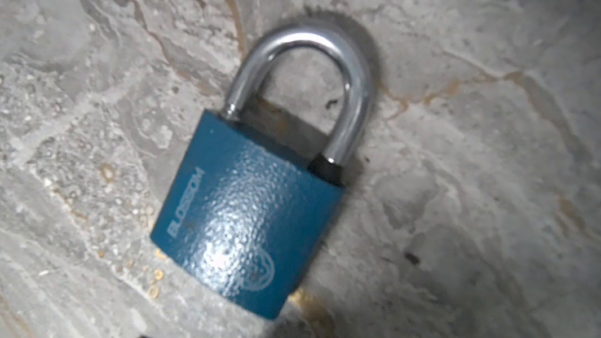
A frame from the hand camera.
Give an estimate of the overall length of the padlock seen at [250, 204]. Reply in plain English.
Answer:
In the real world, the longest dimension of the padlock seen at [250, 204] is about 2.5 in.
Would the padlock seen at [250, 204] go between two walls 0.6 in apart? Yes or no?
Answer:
No.
